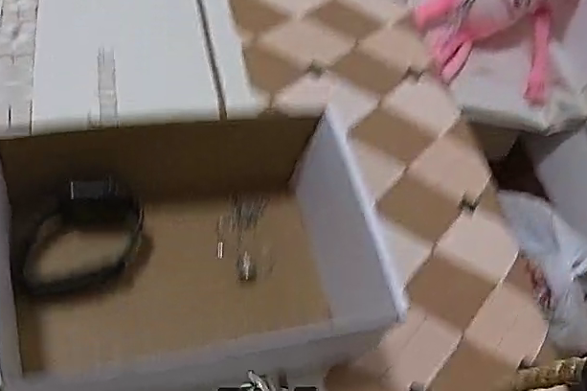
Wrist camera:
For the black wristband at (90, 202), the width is 7.5cm.
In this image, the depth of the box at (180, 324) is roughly 30.5cm.
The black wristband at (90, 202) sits 29.7cm from the camera.
